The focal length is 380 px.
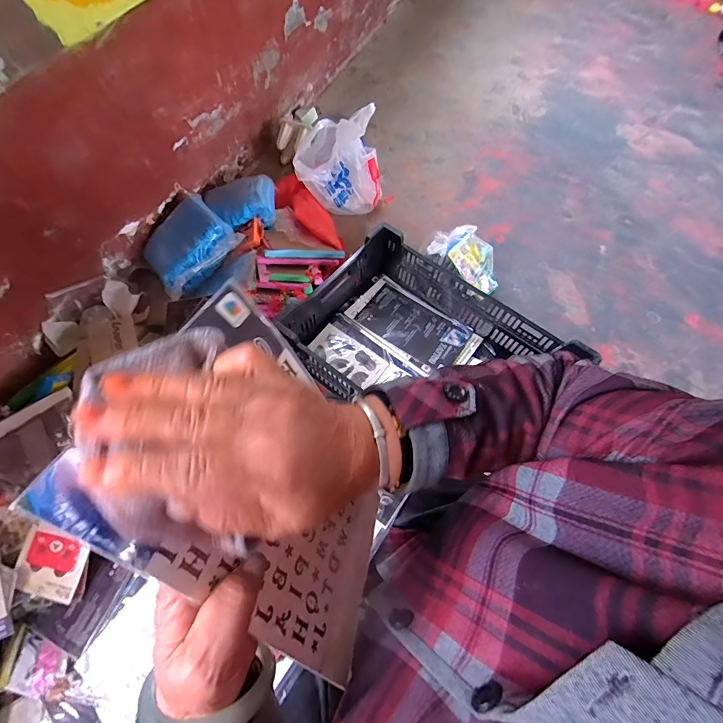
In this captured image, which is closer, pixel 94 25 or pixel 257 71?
pixel 94 25

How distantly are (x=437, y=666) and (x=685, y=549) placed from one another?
0.154 metres

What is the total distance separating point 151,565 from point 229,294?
158 millimetres

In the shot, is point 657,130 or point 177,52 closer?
point 177,52

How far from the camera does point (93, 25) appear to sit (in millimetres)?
695

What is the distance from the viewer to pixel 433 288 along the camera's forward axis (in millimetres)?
1008

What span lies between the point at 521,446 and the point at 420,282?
2.605 ft

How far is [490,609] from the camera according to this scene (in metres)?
0.230

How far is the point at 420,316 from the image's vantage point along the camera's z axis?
104.2cm

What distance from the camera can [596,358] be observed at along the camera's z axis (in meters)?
0.800

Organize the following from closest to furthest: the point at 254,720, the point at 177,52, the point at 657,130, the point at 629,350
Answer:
1. the point at 254,720
2. the point at 177,52
3. the point at 629,350
4. the point at 657,130

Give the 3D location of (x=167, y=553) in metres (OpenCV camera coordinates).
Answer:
(-0.094, 0.093, 0.183)

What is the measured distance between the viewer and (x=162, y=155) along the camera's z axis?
0.949m

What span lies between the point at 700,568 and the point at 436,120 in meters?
1.777

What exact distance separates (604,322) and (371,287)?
0.678 meters

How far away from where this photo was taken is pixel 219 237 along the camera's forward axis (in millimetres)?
946

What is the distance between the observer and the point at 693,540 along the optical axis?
6.95 inches

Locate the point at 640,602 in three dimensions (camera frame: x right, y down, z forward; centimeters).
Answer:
(12.4, 10.7, 16.7)

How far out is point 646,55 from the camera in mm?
2006

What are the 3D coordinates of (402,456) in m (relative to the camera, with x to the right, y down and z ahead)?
(0.027, 0.062, 0.246)

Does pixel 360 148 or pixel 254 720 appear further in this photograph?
pixel 360 148

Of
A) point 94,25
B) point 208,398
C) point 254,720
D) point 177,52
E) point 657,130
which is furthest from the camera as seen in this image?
point 657,130

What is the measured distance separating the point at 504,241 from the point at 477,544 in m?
1.154
